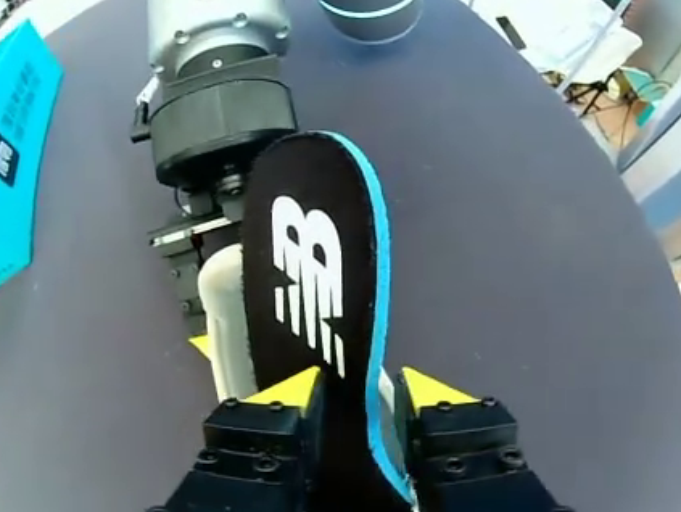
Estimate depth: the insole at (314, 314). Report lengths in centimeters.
Approximately 11.0 centimeters

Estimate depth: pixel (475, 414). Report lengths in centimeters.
Approximately 7.9 centimeters

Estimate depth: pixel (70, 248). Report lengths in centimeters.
Approximately 26.3 centimeters

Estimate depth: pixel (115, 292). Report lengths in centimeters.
Approximately 24.9 centimeters

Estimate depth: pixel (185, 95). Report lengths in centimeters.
Approximately 11.9 centimeters

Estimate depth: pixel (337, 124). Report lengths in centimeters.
Approximately 30.1 centimeters

